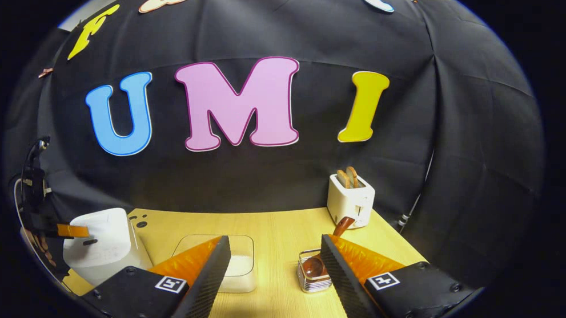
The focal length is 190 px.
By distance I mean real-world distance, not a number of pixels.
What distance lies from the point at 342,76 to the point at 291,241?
24.52 inches

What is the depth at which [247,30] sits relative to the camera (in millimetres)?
399

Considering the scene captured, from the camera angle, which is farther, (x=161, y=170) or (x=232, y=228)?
(x=232, y=228)

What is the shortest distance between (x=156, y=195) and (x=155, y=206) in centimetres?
8.2

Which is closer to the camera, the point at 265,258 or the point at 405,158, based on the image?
the point at 265,258

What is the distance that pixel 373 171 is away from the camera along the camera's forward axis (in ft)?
2.362

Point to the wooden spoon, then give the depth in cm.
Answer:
[341,227], 36.8 cm

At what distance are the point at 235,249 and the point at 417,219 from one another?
2.478ft

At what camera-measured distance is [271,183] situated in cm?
65.2

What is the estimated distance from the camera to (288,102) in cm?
51.6

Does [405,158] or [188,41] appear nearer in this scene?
[188,41]

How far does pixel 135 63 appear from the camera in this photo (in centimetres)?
35.3

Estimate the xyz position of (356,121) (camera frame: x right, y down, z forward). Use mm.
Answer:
(262, -149, 609)

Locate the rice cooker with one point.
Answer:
(101, 243)

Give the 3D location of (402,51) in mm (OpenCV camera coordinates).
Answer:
(485, -482, 490)

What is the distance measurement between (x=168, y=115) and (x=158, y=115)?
0.036 meters

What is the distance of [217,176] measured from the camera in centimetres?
59.7

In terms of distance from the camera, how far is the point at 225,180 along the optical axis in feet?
2.011

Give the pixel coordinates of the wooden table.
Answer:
[273,314]

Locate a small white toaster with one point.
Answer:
(350, 198)

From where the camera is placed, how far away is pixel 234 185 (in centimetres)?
62.8

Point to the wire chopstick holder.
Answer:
(308, 280)
